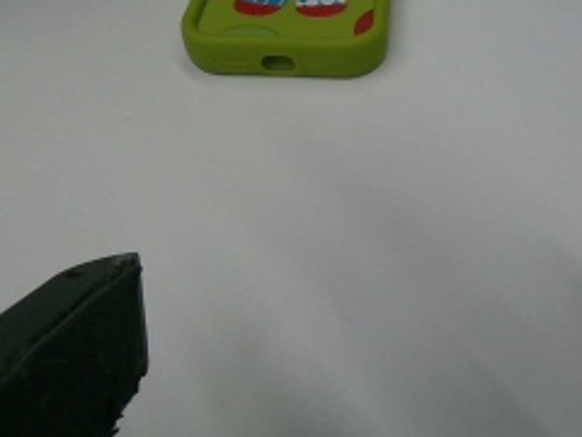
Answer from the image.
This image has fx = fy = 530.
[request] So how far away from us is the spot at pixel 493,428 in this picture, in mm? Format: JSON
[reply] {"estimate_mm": 116}
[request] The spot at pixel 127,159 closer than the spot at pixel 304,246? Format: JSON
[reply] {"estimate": false}
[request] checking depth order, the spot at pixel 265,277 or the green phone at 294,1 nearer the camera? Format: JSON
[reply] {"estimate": "spot at pixel 265,277"}
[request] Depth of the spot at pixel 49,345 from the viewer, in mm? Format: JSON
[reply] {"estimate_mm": 67}
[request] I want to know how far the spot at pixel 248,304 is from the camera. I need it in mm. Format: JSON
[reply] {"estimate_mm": 145}
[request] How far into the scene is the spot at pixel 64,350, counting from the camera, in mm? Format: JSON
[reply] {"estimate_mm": 69}
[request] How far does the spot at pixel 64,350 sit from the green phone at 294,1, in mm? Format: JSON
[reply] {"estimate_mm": 167}
